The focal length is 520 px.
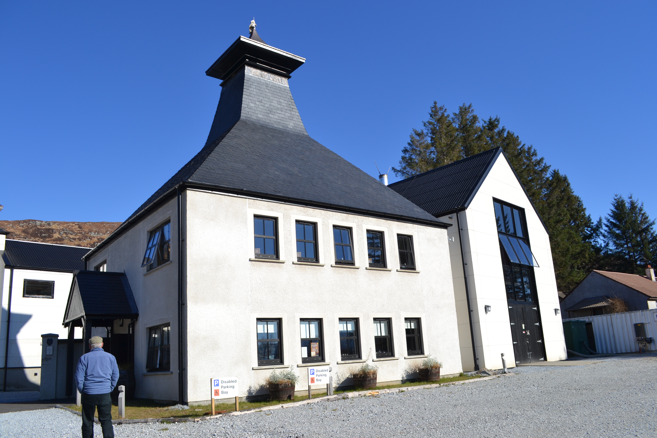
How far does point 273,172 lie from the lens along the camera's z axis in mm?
17828

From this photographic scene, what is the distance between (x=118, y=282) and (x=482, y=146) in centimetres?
3880

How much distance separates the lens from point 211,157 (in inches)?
662

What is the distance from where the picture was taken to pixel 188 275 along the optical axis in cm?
1397

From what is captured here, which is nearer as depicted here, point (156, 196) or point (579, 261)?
point (156, 196)

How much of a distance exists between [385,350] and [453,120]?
126 ft

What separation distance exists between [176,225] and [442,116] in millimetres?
38919

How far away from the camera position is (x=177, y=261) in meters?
14.5

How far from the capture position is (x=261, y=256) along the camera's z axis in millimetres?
15680

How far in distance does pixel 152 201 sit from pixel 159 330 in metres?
4.80

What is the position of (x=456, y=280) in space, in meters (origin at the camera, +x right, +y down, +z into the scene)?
(5.51, 2.64, 22.38)

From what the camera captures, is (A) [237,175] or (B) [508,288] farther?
(B) [508,288]

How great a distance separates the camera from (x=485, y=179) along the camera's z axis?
969 inches

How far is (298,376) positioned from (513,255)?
1397cm

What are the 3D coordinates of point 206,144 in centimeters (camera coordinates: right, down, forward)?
(-528, -324, 2250)

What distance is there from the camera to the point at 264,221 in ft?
52.8

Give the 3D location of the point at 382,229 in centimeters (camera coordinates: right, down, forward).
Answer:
(199, 39, 1897)

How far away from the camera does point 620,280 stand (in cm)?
4022

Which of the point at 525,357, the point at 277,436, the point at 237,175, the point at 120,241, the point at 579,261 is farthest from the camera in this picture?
the point at 579,261

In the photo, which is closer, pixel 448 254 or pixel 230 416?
pixel 230 416

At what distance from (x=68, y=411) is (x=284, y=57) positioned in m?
17.0

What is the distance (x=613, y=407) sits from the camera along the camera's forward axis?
9.97 m

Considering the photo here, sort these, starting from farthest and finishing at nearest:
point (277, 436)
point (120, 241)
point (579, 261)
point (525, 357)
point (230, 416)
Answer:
point (579, 261) > point (525, 357) > point (120, 241) > point (230, 416) > point (277, 436)
